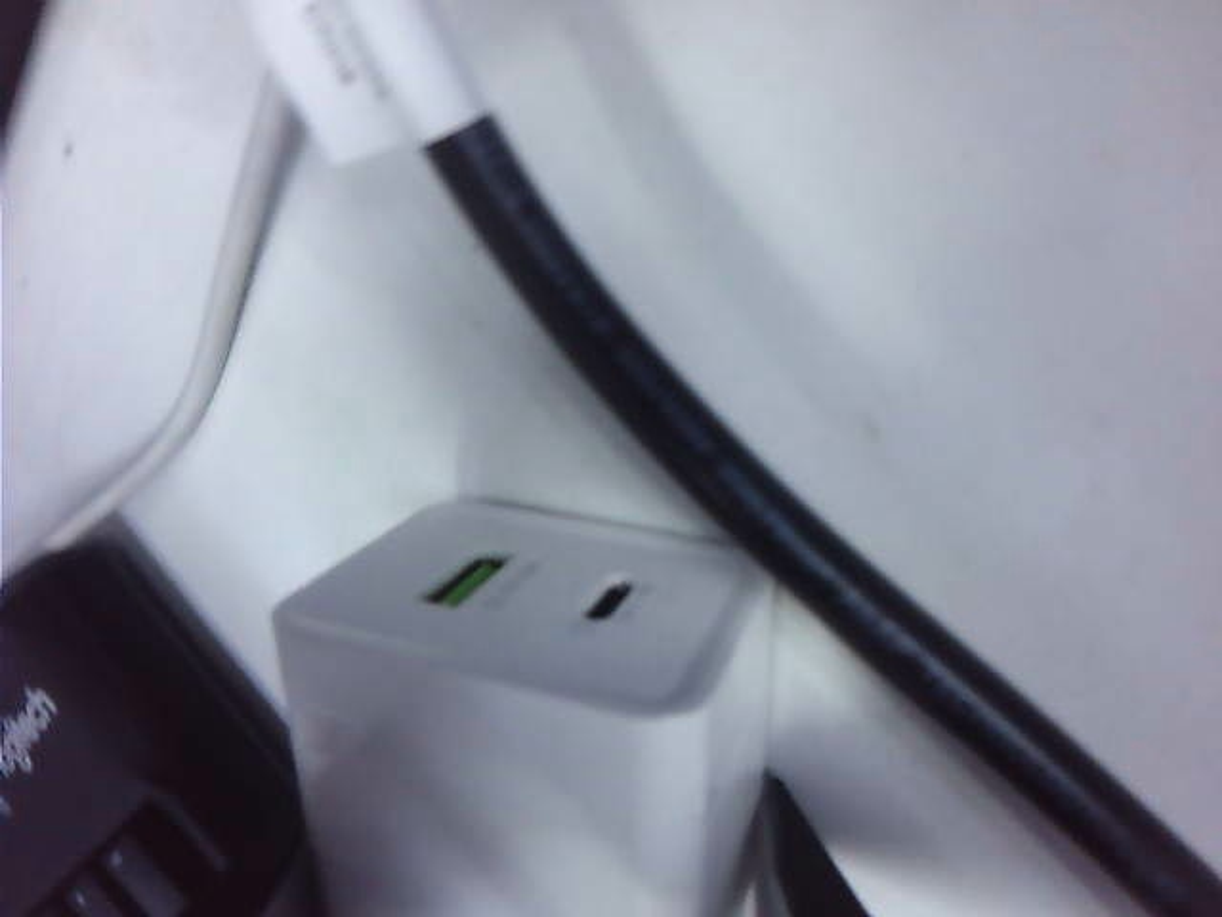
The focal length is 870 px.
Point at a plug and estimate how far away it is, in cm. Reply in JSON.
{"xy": [527, 692], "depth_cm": 6.9}
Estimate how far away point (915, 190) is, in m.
0.076
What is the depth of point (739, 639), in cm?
7.8
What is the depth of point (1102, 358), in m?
0.074
